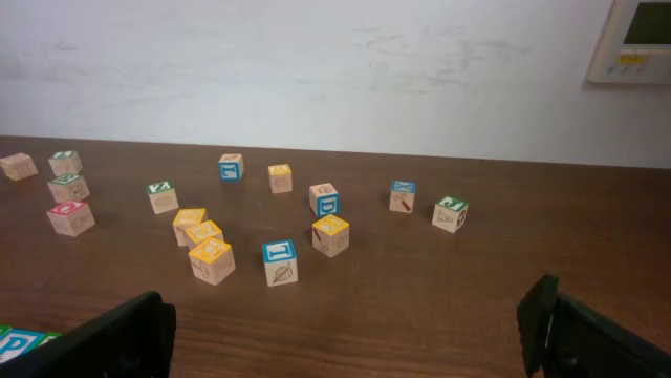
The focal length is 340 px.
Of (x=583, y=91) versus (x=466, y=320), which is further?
(x=583, y=91)

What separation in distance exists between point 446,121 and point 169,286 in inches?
18.96

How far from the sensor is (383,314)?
30.4 centimetres

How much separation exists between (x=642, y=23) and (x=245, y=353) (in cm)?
63.9

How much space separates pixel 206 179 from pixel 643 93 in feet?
2.274

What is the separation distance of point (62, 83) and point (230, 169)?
0.402 metres

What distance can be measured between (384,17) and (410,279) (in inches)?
15.37

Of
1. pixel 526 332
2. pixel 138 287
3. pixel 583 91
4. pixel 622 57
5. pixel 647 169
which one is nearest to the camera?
pixel 526 332

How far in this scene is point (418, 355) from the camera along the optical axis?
0.269 metres

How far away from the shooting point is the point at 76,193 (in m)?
0.467

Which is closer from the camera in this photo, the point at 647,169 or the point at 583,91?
the point at 583,91

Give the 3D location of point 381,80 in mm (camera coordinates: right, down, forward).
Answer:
(80, -177, 560)

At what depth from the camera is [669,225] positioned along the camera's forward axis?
16.88 inches

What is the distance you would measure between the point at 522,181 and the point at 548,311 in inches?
20.13

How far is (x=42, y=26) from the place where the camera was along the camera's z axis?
58.1cm

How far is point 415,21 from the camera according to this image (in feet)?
1.676

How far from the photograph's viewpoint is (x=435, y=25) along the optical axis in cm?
51.1

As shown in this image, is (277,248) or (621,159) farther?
(621,159)

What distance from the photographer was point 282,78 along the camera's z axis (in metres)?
0.578

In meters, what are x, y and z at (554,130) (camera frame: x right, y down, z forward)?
(0.372, -0.096, 0.567)

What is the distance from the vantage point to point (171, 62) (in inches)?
23.07

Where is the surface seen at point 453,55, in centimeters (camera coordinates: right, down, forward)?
(18.9, -20.7, 52.8)

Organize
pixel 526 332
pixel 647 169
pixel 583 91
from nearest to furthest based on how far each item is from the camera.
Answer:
1. pixel 526 332
2. pixel 583 91
3. pixel 647 169
